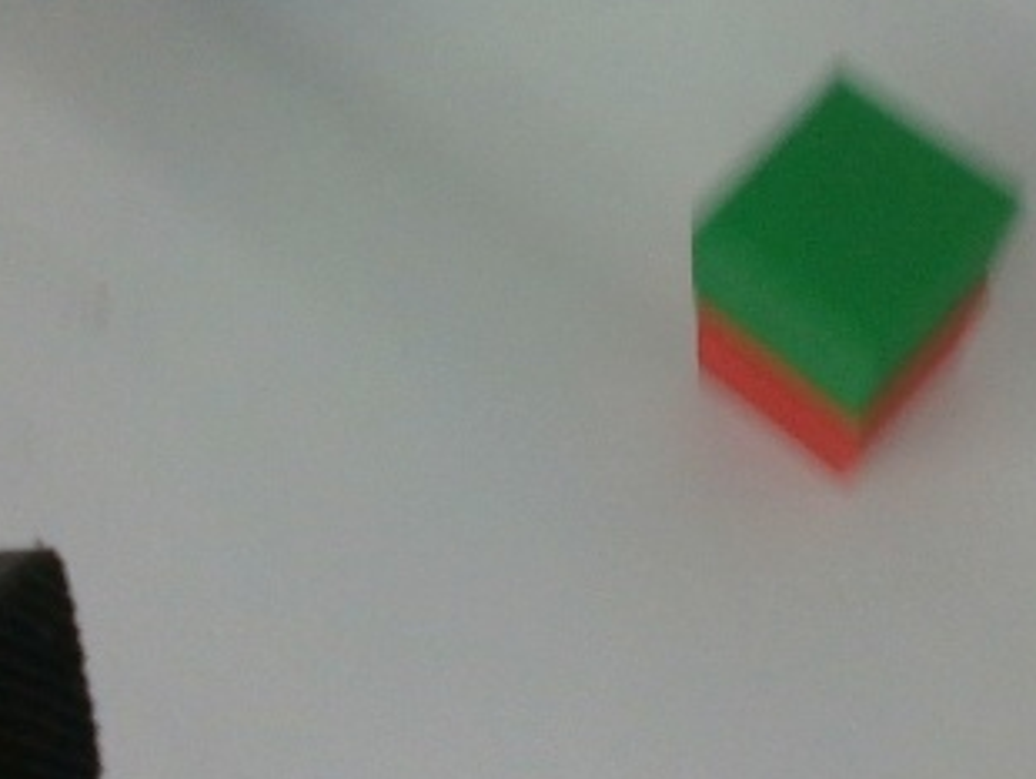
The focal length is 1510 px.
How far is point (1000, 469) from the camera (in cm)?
39.0
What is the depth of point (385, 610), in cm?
38.3
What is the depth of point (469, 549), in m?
0.389
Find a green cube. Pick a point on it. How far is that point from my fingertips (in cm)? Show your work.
Where the fingertips would meet: at (682, 686), depth ≈ 11.9 cm
Green cube: at (853, 235), depth ≈ 30.6 cm
Ahead = object depth − fingertip depth = 30.6 − 11.9 = 18.7 cm
Right of the fingertips ≈ 4.6 cm
Down from the fingertips ≈ -4.1 cm
Total distance = √(ahead² + right² + down²) = √(18.7² + 4.6² + (-4.1)²) = 19.7 cm
